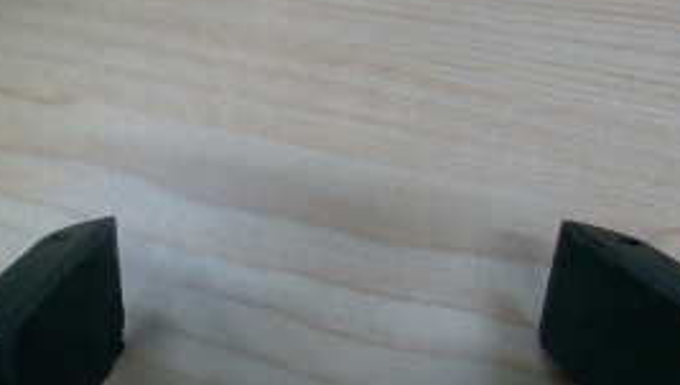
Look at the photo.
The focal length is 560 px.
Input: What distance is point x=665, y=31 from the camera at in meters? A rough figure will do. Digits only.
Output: 0.15
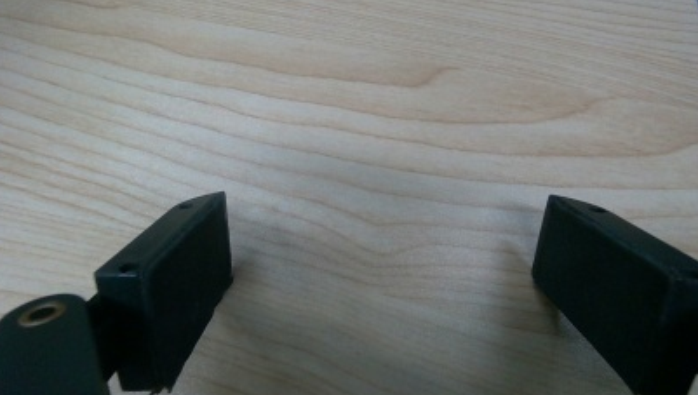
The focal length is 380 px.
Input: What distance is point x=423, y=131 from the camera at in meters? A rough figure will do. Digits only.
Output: 0.12
